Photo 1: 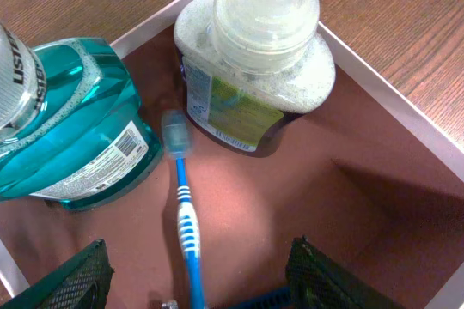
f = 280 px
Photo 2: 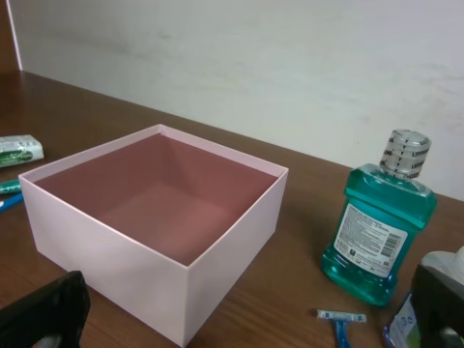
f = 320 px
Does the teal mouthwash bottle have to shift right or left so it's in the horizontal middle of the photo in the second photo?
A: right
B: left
B: left
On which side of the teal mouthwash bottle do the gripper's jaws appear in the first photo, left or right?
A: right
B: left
A: right
